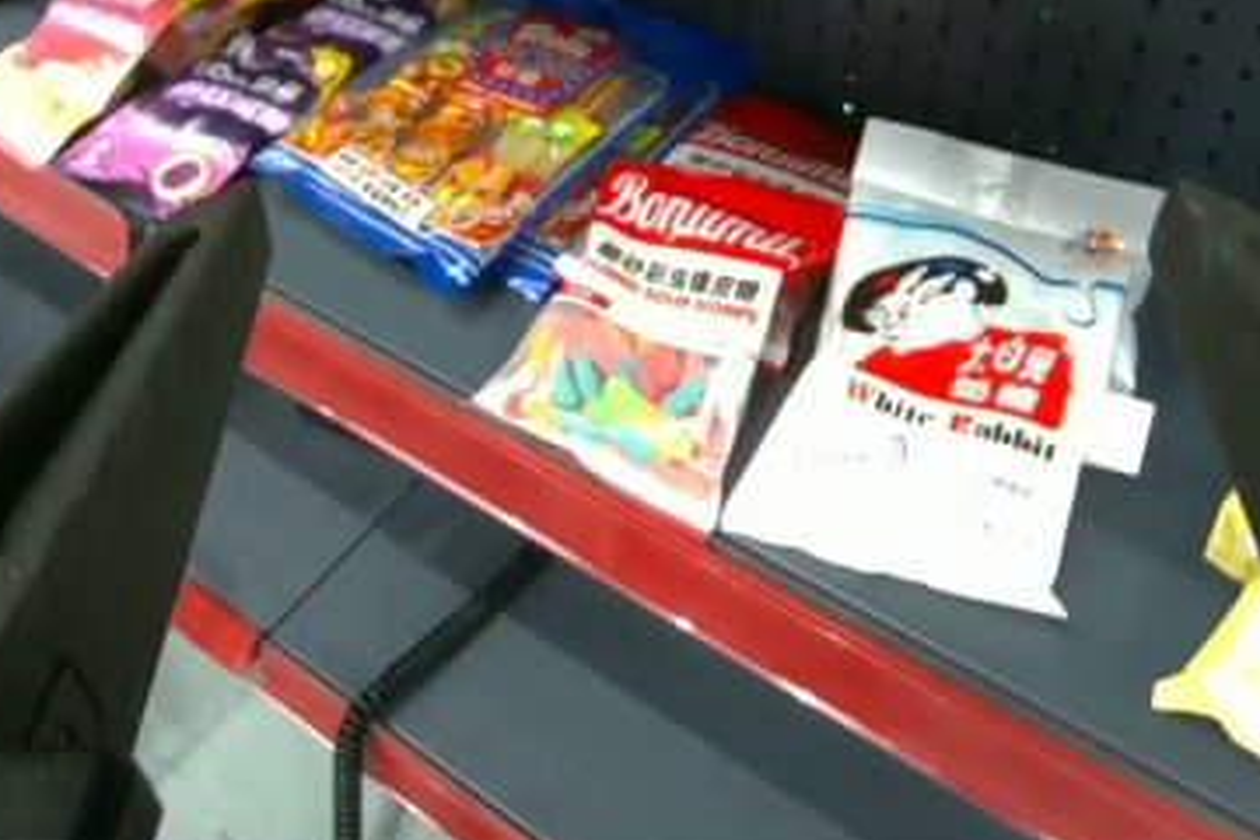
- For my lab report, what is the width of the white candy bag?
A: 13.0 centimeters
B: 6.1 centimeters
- A: 13.0 centimeters
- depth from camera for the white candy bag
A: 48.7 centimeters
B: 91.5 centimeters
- A: 48.7 centimeters
